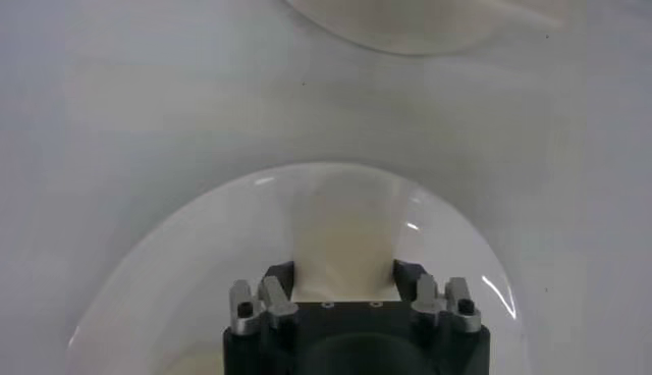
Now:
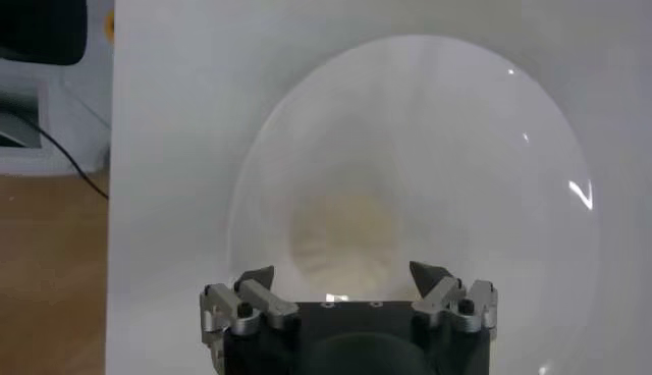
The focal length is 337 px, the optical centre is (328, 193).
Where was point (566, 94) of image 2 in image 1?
[500, 200]
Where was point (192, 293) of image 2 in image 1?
out of view
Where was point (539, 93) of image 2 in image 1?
[460, 215]
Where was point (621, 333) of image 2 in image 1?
out of view
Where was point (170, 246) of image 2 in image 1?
out of view
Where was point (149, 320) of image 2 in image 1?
out of view
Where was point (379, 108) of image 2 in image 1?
[265, 240]
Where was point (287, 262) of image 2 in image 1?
out of view
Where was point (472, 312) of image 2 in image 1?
on the gripper
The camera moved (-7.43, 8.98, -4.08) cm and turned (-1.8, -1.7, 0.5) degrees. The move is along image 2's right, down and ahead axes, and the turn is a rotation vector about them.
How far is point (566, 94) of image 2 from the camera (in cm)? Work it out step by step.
In image 1: (500, 200)
Lens distortion: small
Without the rotation = (500, 200) rotated by (1.8, 1.7, -0.5) degrees = (513, 188)
Disparity in y = 188 - 94 = 94 px
Pixels from centre = 188 - 193 = -5 px
Depth = (focal length * move down - pixels from centre * move ahead) / disparity = (337 * 8.98 - (-5) * (-4.08)) / 94 = (3026.26 - 20.4) / 94 = 3005.86 / 94 = 32.0 cm
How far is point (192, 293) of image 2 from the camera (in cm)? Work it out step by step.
In image 1: out of view, so can't triangulate
Estimated depth ≈ 24.4 cm
